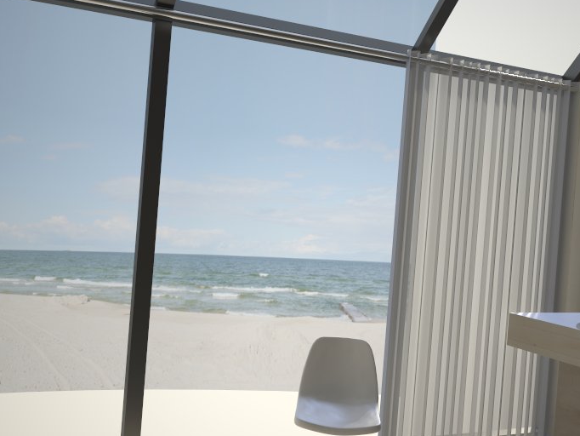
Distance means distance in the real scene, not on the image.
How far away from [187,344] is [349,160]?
14.9ft

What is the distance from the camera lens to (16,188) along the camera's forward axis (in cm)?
1288

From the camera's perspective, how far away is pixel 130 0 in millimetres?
3290

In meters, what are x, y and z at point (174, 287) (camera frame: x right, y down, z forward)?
(-2.09, 1.26, 13.84)

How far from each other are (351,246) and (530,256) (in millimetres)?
10202

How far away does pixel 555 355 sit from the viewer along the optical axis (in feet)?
12.2

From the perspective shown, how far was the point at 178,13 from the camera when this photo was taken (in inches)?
129

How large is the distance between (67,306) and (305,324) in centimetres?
431

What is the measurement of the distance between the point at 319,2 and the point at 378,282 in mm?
5445

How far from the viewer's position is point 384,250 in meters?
14.4

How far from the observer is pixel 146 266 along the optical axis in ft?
11.2

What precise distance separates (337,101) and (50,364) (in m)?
6.96

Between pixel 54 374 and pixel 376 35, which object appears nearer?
pixel 54 374

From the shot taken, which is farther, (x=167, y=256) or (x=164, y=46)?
(x=167, y=256)

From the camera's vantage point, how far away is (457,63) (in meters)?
3.92

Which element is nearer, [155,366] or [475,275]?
[475,275]

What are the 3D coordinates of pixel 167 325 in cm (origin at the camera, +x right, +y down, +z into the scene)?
(-222, 195, 1384)

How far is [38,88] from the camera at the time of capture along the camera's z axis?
42.4 feet

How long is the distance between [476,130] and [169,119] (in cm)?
1025

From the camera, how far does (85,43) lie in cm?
1318

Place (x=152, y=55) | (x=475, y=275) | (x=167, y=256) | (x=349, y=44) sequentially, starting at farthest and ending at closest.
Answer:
(x=167, y=256) > (x=475, y=275) > (x=349, y=44) > (x=152, y=55)

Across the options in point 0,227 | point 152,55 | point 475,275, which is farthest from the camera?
point 0,227

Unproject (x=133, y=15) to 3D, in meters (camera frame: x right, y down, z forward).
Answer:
(-0.68, -0.89, 3.33)
